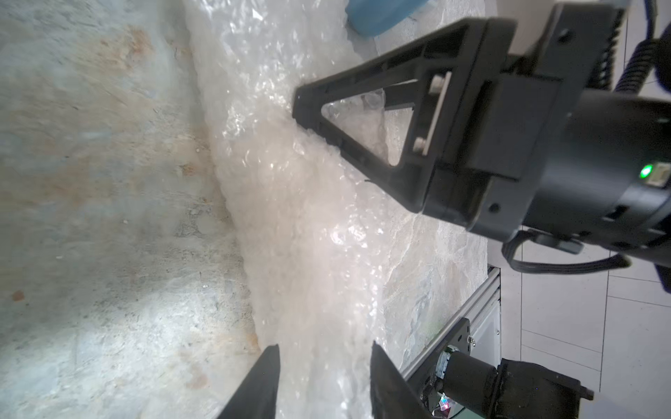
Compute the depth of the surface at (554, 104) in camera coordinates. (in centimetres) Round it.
9
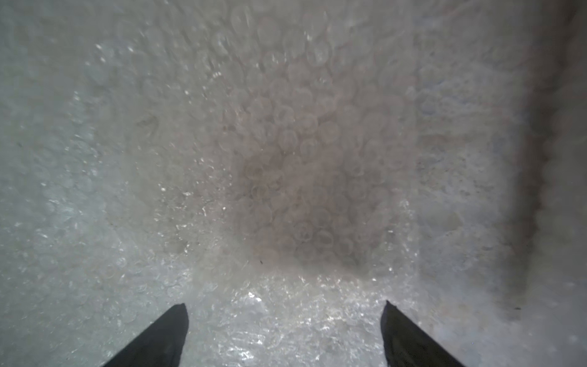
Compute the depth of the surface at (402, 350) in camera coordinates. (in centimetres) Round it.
8
